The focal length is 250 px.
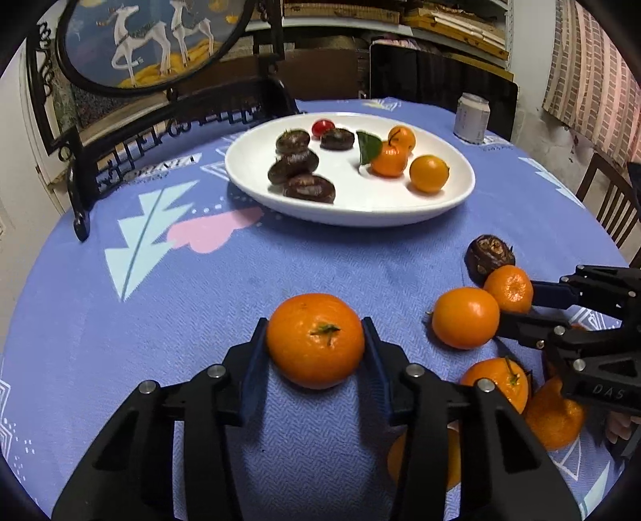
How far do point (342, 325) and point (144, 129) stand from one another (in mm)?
365

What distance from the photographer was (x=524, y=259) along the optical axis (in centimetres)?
16.7

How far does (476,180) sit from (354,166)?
6.44 inches

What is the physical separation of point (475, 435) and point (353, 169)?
24.7 centimetres

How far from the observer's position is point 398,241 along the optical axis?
0.598 feet

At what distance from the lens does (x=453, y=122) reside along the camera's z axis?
17.22 inches

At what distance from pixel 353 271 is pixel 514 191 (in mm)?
272

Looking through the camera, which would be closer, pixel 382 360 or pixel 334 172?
pixel 382 360

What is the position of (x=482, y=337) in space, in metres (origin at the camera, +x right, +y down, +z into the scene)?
(0.088, 0.040, 0.105)

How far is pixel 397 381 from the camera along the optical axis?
7.4 cm

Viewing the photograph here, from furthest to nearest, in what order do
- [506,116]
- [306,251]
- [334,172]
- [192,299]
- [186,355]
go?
[506,116] → [334,172] → [306,251] → [192,299] → [186,355]

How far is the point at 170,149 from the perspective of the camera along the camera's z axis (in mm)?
341

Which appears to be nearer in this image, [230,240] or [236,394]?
[236,394]

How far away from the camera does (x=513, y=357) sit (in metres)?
0.113

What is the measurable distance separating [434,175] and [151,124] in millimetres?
366

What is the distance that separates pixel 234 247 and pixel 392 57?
291.5 centimetres

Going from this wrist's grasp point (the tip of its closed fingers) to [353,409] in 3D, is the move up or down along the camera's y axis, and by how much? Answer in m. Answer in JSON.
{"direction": "down", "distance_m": 0.038}

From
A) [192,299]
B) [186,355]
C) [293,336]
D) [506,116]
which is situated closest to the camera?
[293,336]

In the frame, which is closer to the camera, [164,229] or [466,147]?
[164,229]

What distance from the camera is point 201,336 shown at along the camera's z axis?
132 millimetres

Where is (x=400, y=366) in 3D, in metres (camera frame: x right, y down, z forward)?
(0.030, 0.039, 0.081)

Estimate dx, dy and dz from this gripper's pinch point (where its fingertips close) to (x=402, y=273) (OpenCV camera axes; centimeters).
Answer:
(5.8, -2.7, 3.1)

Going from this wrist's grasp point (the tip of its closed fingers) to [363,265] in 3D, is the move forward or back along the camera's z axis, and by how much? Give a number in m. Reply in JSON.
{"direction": "forward", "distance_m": 0.036}

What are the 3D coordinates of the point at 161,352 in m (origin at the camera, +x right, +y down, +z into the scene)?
(-0.097, 0.056, 0.123)

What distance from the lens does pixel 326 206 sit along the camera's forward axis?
0.484 feet

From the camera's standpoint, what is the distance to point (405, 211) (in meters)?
0.145

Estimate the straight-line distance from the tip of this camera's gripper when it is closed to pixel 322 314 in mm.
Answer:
33
